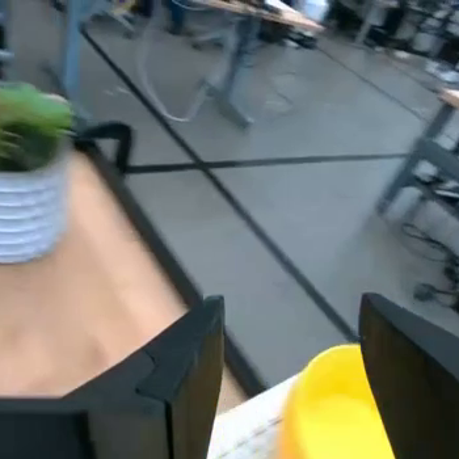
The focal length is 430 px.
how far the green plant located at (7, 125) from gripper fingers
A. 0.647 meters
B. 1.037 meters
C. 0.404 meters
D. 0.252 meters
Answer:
C
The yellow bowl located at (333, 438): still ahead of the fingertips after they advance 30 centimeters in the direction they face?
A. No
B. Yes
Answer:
A
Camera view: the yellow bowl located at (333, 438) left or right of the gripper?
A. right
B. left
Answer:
A
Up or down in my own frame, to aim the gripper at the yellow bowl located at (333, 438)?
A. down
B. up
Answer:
A
